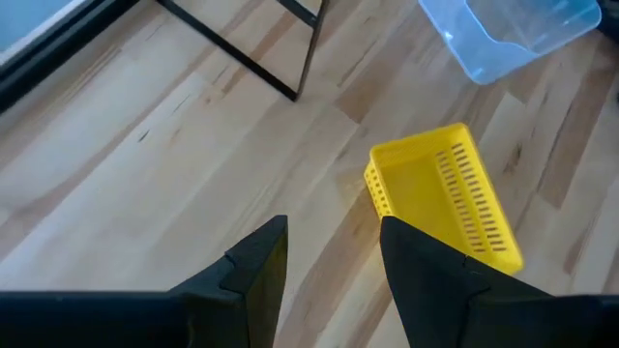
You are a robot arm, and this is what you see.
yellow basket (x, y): (448, 197)
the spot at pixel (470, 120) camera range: 394 mm
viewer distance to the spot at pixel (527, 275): 362 mm
